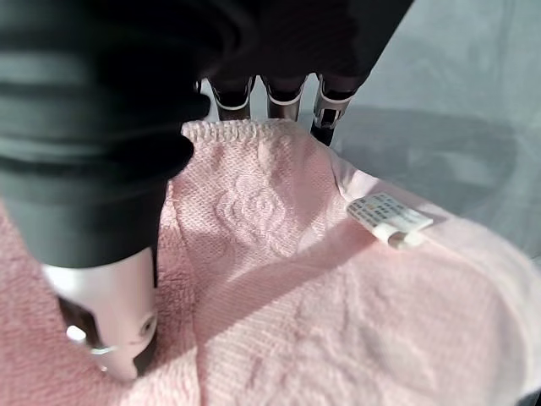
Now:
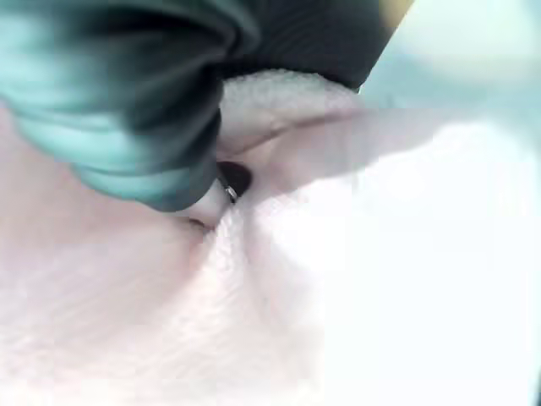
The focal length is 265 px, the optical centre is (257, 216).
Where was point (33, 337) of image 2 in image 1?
out of view
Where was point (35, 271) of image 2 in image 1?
out of view
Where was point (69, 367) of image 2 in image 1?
out of view
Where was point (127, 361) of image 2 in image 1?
out of view
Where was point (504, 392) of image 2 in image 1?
out of view
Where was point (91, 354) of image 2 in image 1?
out of view
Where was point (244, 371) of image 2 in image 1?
out of view
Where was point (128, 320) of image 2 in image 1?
out of view
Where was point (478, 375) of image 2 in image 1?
out of view
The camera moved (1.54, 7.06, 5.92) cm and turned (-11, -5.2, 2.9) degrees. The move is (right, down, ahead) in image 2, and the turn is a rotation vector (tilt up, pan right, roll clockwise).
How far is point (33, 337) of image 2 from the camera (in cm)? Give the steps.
Same point in image 1: out of view, so can't triangulate
Estimated depth ≈ 7.6 cm
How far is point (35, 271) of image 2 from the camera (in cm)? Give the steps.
Same point in image 1: out of view, so can't triangulate
Estimated depth ≈ 8.5 cm
